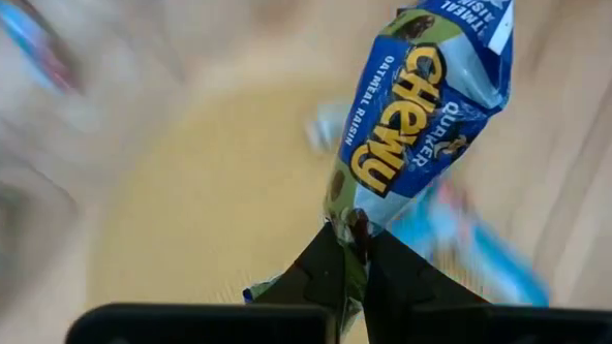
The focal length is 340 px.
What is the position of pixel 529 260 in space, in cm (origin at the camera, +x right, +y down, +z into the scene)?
(21.7, 8.6, 32.2)

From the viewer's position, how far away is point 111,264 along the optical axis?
0.994ft

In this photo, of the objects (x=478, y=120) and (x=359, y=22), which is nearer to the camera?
(x=478, y=120)

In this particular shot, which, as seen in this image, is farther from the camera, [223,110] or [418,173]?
[223,110]

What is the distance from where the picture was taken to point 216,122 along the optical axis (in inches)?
13.65

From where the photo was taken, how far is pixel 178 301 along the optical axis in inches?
11.69

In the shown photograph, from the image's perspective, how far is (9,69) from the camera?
354 mm

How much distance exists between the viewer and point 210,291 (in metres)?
0.301

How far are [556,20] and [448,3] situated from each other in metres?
0.440

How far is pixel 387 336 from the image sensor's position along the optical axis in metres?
0.065

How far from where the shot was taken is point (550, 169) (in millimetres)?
347

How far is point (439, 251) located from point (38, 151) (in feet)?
1.308

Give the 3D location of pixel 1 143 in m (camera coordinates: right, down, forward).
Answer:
(-0.306, -0.029, 0.331)

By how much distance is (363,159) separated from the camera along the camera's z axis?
0.086 m

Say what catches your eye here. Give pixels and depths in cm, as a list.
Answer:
- blue granola bar (424,102): 7.6 cm

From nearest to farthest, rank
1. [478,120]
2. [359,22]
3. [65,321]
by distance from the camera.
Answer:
1. [478,120]
2. [65,321]
3. [359,22]

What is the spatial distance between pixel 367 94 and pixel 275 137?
0.264 meters

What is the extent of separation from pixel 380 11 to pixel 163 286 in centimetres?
37.4
